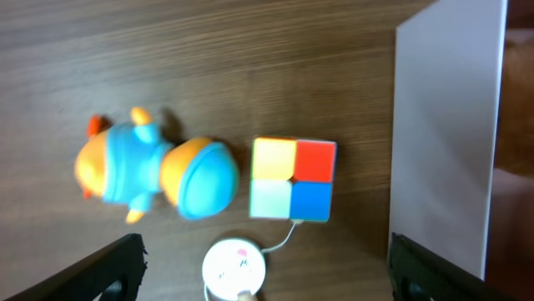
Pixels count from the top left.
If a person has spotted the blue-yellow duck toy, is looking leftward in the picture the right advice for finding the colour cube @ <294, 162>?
no
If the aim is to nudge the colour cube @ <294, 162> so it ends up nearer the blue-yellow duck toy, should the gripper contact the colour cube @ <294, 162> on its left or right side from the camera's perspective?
right
